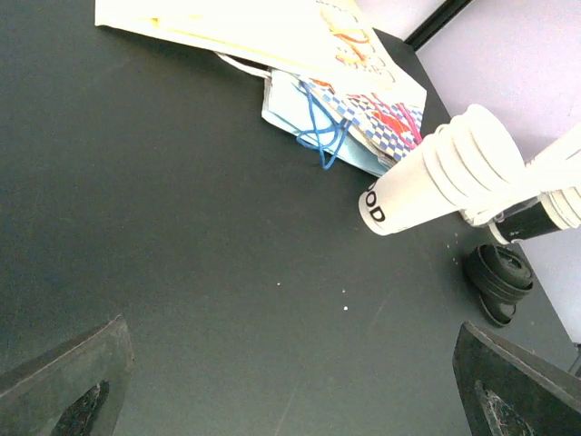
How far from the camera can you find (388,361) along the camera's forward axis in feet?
1.182

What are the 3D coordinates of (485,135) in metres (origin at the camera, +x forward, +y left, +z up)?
(0.317, -0.174, 0.076)

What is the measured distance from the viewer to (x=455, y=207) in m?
0.361

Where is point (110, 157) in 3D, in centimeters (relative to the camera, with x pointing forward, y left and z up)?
(28.2, 14.5, 5.0)

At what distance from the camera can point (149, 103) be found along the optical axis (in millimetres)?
326

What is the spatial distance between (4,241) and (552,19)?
2.880 ft

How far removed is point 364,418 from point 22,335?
270 millimetres

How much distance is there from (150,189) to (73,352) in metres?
0.233

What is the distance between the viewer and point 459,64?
78.0 centimetres

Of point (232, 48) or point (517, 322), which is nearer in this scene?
point (232, 48)

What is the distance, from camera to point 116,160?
11.19 inches

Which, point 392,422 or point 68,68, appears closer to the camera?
point 68,68

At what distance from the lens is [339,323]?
34.4 cm

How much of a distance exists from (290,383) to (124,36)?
0.355 m

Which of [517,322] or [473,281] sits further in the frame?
[517,322]

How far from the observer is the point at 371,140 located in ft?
1.475

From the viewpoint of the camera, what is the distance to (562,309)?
0.684 metres

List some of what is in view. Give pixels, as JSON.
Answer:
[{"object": "blue cord", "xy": [318, 136]}]
